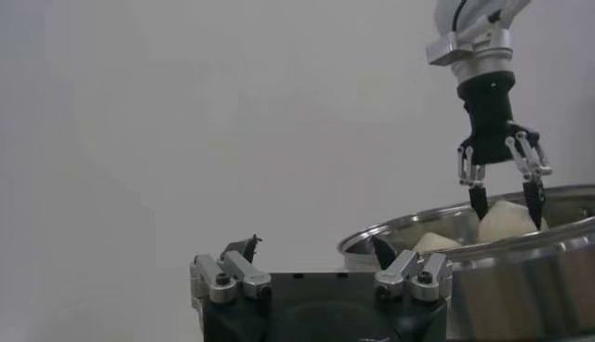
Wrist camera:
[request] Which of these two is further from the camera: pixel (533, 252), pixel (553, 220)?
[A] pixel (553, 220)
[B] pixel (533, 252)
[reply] [A] pixel (553, 220)
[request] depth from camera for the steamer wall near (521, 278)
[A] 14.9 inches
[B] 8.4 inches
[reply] [B] 8.4 inches
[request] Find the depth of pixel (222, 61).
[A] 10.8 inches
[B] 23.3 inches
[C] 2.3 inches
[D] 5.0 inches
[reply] [B] 23.3 inches
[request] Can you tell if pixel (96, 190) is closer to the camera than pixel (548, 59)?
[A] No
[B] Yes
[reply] [B] Yes
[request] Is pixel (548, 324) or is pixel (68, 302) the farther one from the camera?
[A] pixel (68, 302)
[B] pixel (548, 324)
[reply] [A] pixel (68, 302)
